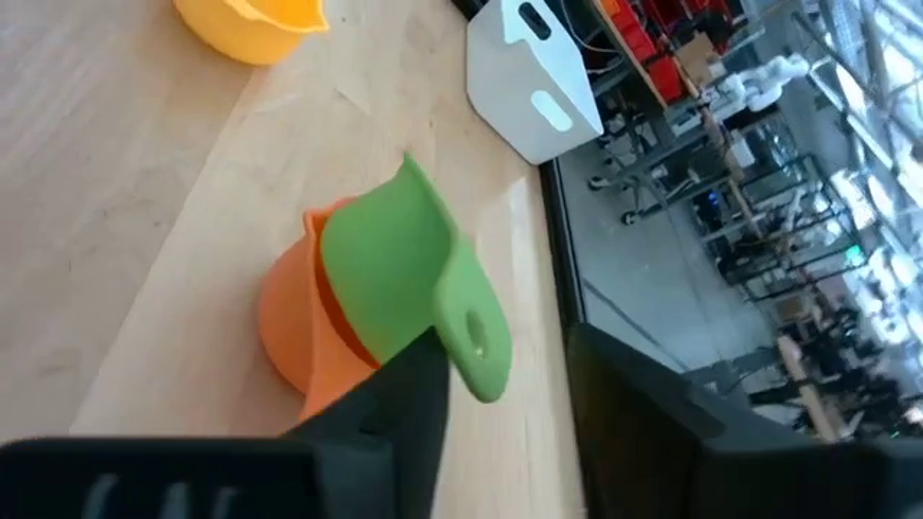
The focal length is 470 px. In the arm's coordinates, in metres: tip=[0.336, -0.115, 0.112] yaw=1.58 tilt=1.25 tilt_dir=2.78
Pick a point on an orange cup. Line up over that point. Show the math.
Orange cup: at (322, 359)
Going straight down, the gripper lands at: (248, 462)
Error right in the image: about -0.011 m (measured parallel to the ground, though from here the point appears right of the landing spot)
Error up in the image: about 0.015 m
Image right, in the arm's axes = (cos(yaw), sin(yaw)) = (cos(1.58), sin(1.58)) = (-0.009, 1.000)
Image up, in the arm's axes = (-sin(yaw), cos(yaw)) = (-1.000, -0.009)
Move = error right * image right + error up * image up = -0.011 * (-0.009, 1.000) + 0.015 * (-1.000, -0.009) = (-0.015, -0.011) m
Target = tip + move = (0.336, -0.115) + (-0.015, -0.011) = (0.321, -0.126) m
Length of the move = sqrt((-0.015)^2 + (-0.011)^2) = 0.019 m
Lined up before the move (within 0.02 m)? 0.019 < 0.02, so yes
